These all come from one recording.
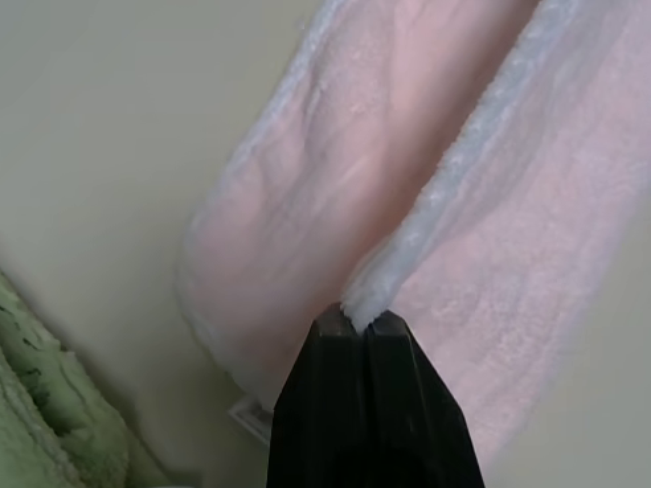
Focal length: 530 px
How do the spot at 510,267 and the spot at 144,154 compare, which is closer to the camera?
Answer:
the spot at 510,267
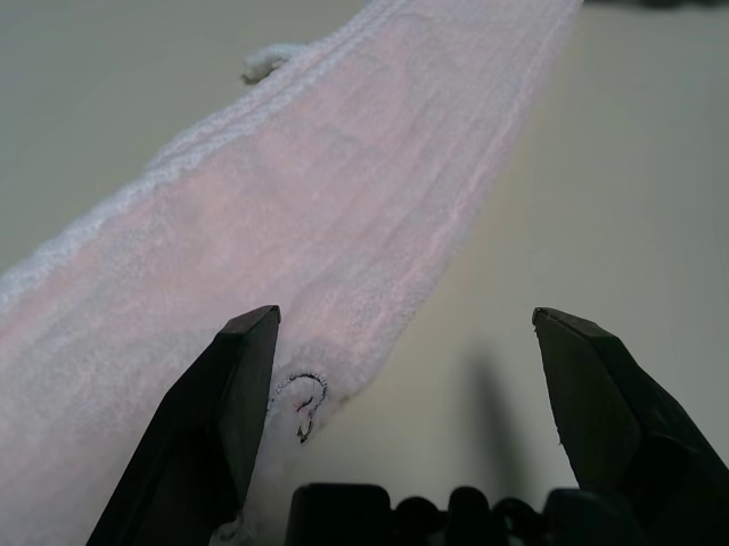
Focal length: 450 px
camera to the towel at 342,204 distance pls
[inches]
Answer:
~7.2 in
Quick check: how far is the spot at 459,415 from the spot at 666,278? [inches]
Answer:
~4.3 in
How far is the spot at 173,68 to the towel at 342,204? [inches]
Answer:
~5.7 in
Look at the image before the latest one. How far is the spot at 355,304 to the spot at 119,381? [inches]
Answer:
~4.7 in
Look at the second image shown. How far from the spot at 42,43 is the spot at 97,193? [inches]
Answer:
~5.3 in
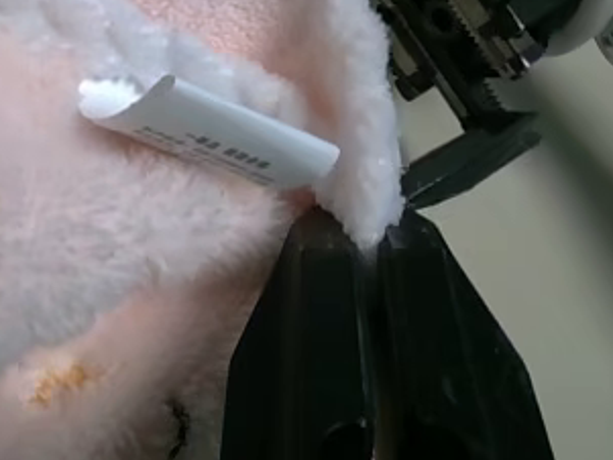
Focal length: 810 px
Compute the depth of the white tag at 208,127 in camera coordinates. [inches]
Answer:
~6.0 in
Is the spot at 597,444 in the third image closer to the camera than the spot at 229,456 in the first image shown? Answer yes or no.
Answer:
no
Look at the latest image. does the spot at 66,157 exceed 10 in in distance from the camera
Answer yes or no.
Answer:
no
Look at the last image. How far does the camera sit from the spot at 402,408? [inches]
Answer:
~4.4 in
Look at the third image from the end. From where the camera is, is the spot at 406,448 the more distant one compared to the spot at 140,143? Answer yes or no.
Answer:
no
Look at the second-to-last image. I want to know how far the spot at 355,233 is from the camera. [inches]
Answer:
~6.9 in
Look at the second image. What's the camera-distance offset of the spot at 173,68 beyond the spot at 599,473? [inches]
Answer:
~6.4 in
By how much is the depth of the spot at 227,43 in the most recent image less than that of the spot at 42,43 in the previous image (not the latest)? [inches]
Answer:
3.6 in
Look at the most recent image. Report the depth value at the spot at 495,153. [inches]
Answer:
~9.6 in
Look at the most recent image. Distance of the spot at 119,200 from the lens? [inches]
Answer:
~6.3 in
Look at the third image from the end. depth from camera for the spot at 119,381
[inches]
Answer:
~7.4 in
